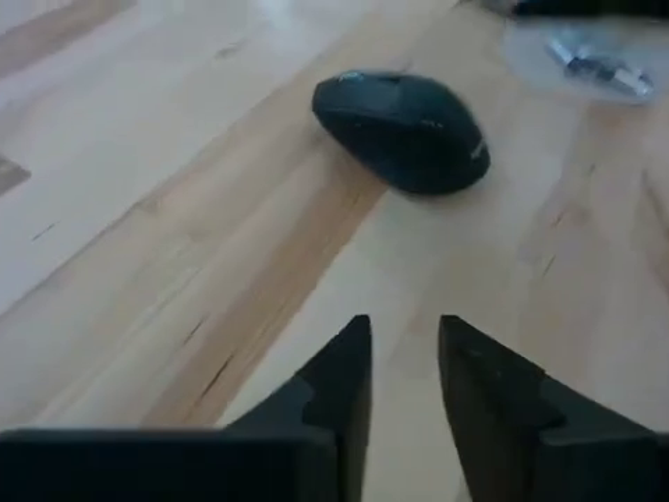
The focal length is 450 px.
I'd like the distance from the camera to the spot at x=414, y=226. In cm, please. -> 24.2cm
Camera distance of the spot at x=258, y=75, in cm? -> 28.9cm
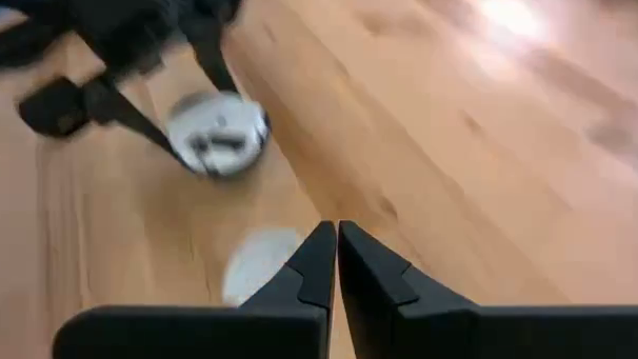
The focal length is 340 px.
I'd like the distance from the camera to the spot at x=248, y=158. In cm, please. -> 23.8cm
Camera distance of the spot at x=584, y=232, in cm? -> 21.2cm
